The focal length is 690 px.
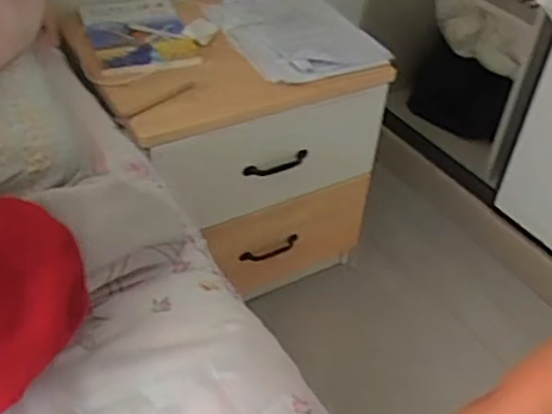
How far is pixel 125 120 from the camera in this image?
39.88 inches

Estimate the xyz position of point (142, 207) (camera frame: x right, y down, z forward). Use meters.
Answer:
(-0.156, 0.001, 0.802)

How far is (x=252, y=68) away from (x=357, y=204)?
35.9 centimetres

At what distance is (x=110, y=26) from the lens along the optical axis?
3.865ft

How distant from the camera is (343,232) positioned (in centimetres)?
137.1

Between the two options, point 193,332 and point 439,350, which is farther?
point 439,350

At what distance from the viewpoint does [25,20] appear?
96.6 cm

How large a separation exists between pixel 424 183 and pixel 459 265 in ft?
0.655

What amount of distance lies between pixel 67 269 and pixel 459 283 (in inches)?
41.68

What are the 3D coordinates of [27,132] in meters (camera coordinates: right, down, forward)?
(-0.312, -0.093, 0.867)

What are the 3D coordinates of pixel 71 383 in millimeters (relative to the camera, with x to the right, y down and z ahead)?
(-208, 180, 705)

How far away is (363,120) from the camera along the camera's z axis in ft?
3.945

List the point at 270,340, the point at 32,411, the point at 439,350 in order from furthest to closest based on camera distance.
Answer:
the point at 439,350
the point at 270,340
the point at 32,411

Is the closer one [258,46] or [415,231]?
[258,46]

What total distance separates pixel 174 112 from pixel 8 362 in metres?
0.514

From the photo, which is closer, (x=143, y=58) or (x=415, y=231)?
(x=143, y=58)

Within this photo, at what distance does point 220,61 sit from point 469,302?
77.8 centimetres

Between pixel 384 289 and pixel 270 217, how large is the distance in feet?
1.308

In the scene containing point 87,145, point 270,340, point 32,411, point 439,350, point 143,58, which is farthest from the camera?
point 439,350

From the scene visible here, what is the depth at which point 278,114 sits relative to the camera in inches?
42.95

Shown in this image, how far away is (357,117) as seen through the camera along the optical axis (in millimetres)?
1189

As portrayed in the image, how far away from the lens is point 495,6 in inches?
57.43

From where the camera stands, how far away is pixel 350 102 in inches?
45.58
